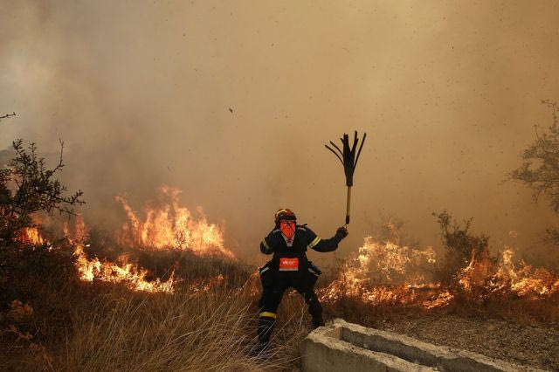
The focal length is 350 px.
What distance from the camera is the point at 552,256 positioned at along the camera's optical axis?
13.6 m

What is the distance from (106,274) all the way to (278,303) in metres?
5.03

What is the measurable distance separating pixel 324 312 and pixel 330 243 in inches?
65.2

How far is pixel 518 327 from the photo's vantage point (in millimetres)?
5133

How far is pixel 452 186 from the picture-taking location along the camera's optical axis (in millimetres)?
25109

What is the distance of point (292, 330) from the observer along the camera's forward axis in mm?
4879

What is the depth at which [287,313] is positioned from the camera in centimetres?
536

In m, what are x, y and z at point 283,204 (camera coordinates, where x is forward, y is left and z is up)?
(27.23, -0.31, -1.46)

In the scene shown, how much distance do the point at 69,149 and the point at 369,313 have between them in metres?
31.1

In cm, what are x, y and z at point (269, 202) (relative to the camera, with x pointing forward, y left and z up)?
(2838, 81, -131)

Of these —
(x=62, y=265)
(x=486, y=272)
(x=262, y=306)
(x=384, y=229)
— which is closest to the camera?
(x=262, y=306)

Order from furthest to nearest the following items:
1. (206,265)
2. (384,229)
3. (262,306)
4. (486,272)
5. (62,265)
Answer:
(384,229) → (206,265) → (486,272) → (62,265) → (262,306)

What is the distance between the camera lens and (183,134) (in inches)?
1309

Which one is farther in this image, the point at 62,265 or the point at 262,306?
the point at 62,265

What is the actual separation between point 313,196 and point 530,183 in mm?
17579

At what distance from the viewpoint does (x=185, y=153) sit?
1229 inches

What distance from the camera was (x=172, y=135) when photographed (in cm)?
3259

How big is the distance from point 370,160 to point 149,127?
802 inches

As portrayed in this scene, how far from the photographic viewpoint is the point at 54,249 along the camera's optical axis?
483 centimetres

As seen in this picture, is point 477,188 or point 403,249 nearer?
point 403,249

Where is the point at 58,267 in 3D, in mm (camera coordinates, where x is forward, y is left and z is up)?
(5277, 3334, -1230)

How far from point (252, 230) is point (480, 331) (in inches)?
771

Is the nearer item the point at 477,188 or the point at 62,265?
the point at 62,265
